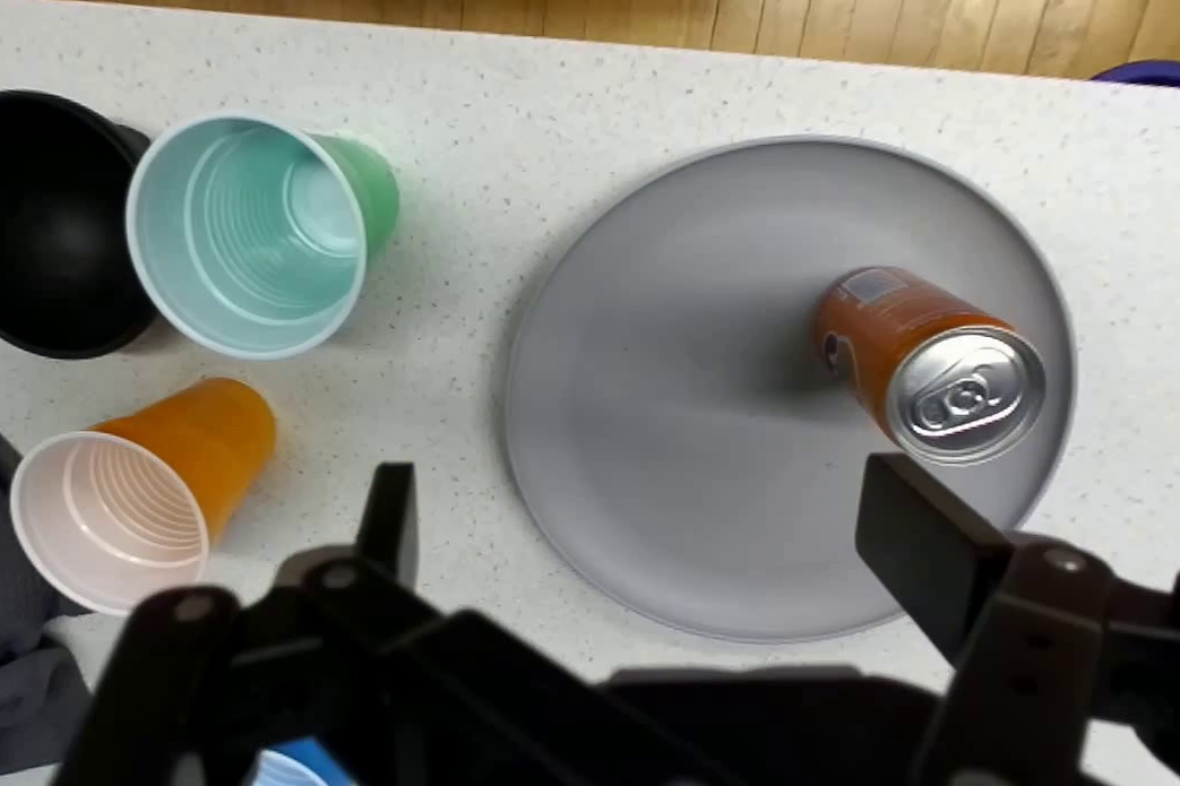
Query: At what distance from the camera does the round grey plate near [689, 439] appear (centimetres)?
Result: about 42.9 cm
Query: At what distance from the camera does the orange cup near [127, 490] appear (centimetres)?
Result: about 42.5 cm
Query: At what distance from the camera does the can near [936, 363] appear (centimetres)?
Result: about 29.3 cm
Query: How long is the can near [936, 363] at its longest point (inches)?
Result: about 4.2 in
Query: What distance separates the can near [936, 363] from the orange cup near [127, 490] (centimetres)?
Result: about 37.3 cm
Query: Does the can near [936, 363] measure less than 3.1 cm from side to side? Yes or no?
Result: no
